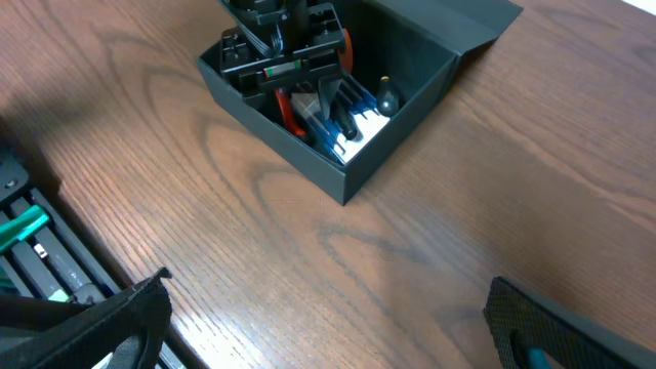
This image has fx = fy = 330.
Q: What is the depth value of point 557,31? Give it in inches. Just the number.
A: 18.3
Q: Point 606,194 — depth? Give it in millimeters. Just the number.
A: 357
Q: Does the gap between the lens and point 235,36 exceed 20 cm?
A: yes
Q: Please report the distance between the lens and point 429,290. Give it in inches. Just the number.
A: 12.3
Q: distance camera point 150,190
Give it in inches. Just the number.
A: 13.8
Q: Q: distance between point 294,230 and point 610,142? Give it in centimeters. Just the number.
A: 38.0
